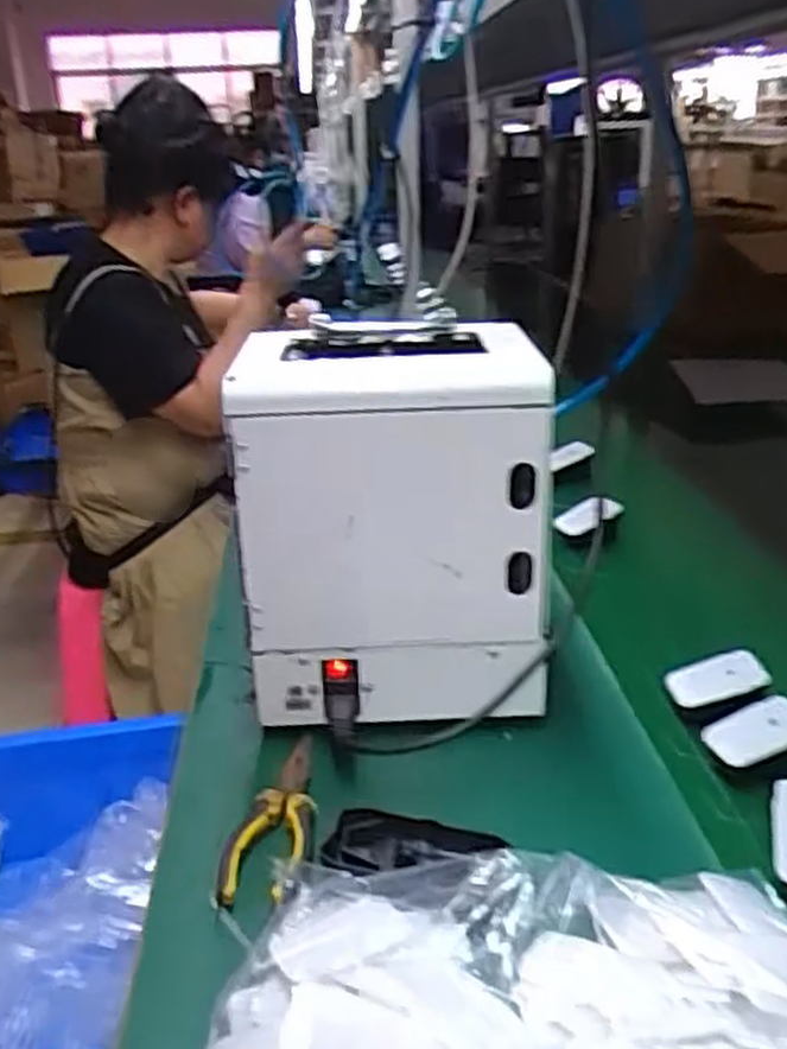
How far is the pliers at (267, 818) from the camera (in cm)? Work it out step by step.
Edge pixels: (311, 742), (214, 899)
Actual size across the view ≈ 11.8 cm
Apparent size = sqrt((311 - 214)^2 + (899 - 742)^2) = 185 px
Focal length ≈ 910 px
Depth = focal length * actual size / apparent size = 910 * 11.8 / 185 = 58.0 cm
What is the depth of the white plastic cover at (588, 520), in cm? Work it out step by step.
Edge pixels: (558, 533), (615, 500)
Actual size across the view ≈ 7.2 cm
Apparent size = sqrt((615 - 558)^2 + (533 - 500)^2) = 66 px
Depth = focal length * actual size / apparent size = 910 * 7.2 / 66 = 99.3 cm
